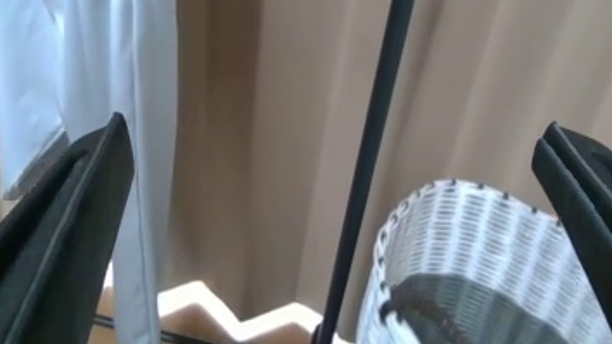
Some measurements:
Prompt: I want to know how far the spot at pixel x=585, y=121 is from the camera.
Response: 733 mm

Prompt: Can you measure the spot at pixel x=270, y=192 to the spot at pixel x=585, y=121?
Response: 468 mm

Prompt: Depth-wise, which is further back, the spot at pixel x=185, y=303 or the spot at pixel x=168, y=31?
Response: the spot at pixel x=185, y=303

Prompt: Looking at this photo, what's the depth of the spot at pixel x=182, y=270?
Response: 1046 mm

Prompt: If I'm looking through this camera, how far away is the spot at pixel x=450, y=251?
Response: 778 mm

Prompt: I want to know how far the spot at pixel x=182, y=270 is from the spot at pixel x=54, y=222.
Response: 946 mm

